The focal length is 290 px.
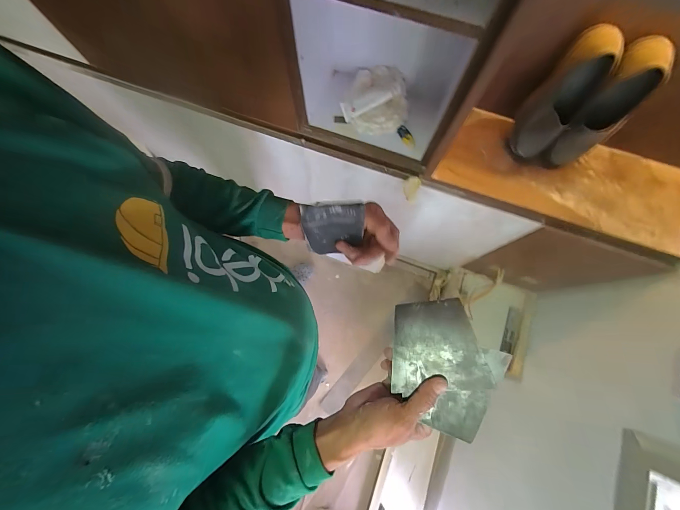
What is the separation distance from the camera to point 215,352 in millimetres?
272

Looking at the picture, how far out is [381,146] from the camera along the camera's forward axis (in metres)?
0.800

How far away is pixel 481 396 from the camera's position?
30.2 centimetres

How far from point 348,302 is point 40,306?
1.324m

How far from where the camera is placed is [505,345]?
4.217ft

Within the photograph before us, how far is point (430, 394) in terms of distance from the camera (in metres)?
0.303

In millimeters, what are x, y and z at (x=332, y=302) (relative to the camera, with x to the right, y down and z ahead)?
(-39, 241, 1446)

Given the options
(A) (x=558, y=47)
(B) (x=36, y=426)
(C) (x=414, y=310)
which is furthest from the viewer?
(A) (x=558, y=47)

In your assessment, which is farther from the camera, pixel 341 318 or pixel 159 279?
pixel 341 318

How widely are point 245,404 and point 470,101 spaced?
2.020 feet

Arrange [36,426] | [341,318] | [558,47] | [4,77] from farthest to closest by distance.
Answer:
[341,318], [558,47], [4,77], [36,426]

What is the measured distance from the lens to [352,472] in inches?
50.11

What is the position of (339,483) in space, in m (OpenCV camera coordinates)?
(-0.001, 1.008, 1.268)

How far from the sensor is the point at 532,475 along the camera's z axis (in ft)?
3.571

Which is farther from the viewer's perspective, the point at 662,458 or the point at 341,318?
the point at 341,318

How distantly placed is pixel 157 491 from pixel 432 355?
268mm

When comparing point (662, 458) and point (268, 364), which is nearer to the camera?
point (268, 364)

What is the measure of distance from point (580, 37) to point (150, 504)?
924 mm

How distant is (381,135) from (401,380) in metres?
0.664

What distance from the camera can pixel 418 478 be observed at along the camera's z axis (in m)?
1.509

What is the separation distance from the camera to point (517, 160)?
779mm

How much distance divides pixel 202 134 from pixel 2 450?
0.959m

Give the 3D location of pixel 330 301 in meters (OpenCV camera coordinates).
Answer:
(-0.048, 0.235, 1.448)
